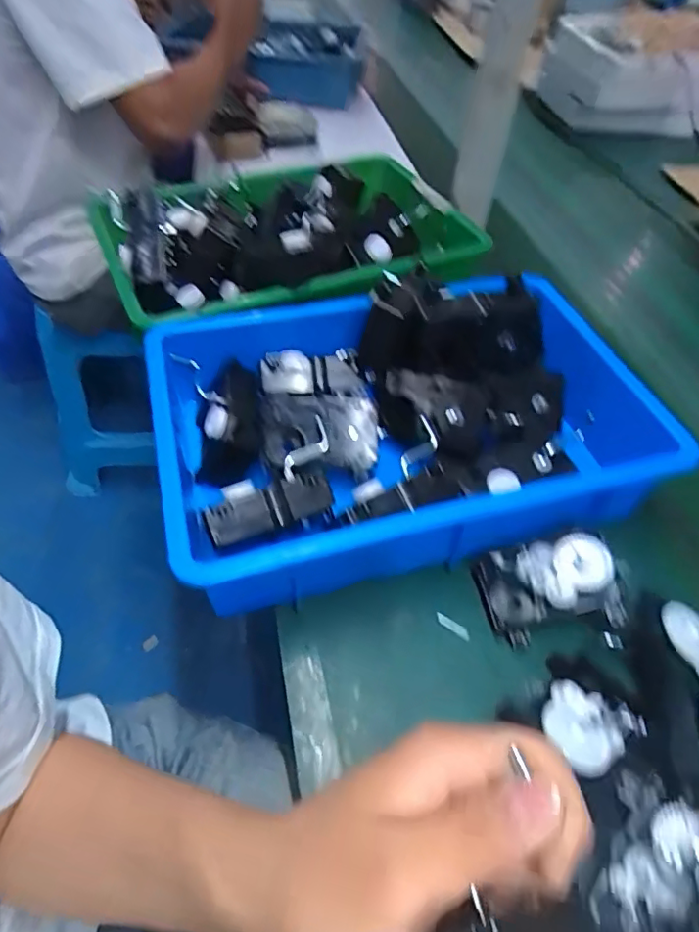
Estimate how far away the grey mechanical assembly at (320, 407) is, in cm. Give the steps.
Edge pixels: (287, 350), (287, 475)
True span ≈ 11.4 cm
Span in the image = 475 - 350 = 125 px
Focal length ≈ 550 px
Distance = focal length · true span / span in the image = 550 · 11.4 / 125 = 50.2 cm
